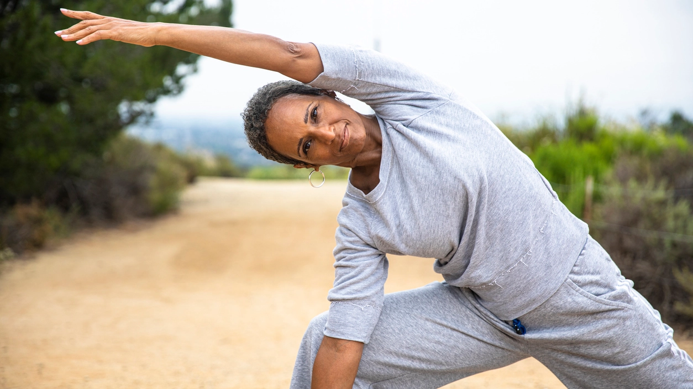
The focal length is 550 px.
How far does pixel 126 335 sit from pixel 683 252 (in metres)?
3.94

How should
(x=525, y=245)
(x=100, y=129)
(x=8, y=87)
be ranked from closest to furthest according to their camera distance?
(x=525, y=245), (x=8, y=87), (x=100, y=129)

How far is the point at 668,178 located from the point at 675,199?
400 millimetres

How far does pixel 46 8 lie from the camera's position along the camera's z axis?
576cm

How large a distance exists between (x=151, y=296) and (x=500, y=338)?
3790 mm

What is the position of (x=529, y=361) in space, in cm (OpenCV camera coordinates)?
(116, 106, 350)

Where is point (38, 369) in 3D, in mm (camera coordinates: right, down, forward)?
(-1667, 949, 2982)

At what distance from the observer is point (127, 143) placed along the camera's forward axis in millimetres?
7855

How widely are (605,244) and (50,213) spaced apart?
5691mm

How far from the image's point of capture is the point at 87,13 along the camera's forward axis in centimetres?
149

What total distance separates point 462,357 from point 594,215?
3.54m

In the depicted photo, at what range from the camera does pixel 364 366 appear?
1.69 meters

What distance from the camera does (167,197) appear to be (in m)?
7.69

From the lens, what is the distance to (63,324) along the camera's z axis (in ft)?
13.0

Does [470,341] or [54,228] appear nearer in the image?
[470,341]

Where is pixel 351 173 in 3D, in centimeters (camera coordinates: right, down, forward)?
(2, -7, 173)

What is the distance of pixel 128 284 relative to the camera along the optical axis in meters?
5.07

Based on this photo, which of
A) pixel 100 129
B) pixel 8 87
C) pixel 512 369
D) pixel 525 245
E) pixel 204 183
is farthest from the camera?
pixel 204 183

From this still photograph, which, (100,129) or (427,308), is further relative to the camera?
(100,129)

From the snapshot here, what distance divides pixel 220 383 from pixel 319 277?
2.55 m

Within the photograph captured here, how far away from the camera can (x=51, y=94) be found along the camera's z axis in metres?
5.89

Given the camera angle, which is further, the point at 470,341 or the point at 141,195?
the point at 141,195

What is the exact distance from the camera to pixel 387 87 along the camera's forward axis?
1.56 metres
